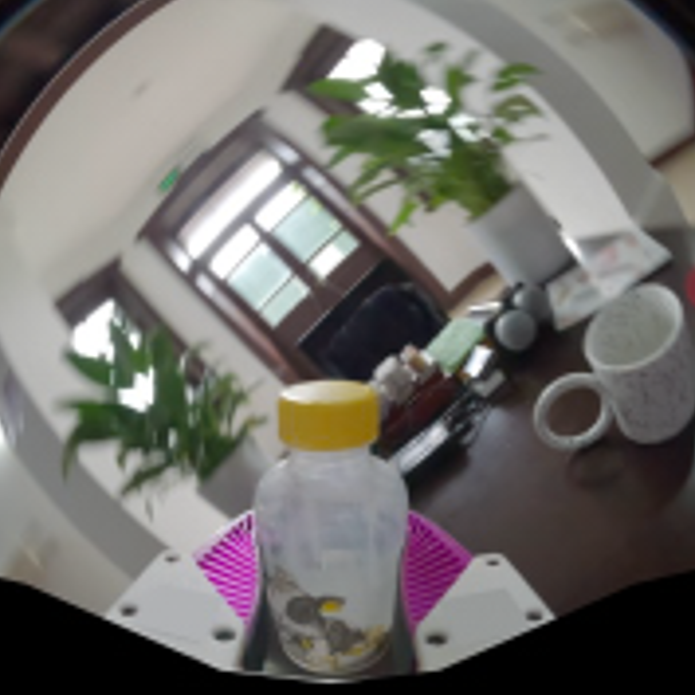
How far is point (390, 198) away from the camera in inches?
126.35

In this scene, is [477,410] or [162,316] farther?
[162,316]

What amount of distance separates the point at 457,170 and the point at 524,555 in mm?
549

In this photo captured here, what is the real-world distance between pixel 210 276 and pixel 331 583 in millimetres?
3875

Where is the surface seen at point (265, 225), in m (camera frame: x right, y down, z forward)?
(-0.884, -1.344, 3.527)

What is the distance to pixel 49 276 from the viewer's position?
247.1cm

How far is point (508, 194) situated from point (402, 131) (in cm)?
21.7

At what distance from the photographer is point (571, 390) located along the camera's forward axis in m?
0.293

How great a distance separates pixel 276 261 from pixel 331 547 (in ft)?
12.301

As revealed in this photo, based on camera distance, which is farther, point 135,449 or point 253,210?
point 253,210

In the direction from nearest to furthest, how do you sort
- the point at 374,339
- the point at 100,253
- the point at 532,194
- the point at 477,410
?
the point at 477,410 < the point at 532,194 < the point at 374,339 < the point at 100,253

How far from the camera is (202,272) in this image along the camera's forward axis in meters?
3.518

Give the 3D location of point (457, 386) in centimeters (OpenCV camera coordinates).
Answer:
(15.7, 5.4, 47.0)

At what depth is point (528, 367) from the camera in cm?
39.0

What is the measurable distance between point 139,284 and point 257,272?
134.2cm

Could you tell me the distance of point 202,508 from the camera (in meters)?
1.319

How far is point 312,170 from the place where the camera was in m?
3.080

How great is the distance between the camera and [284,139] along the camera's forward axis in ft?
9.816

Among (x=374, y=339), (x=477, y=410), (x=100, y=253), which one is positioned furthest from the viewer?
(x=100, y=253)

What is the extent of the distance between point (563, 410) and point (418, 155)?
464mm

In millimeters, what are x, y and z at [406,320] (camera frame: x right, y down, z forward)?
(167, -79, 967)

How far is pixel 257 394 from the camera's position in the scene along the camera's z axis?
3508mm

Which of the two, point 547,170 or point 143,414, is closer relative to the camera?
point 143,414
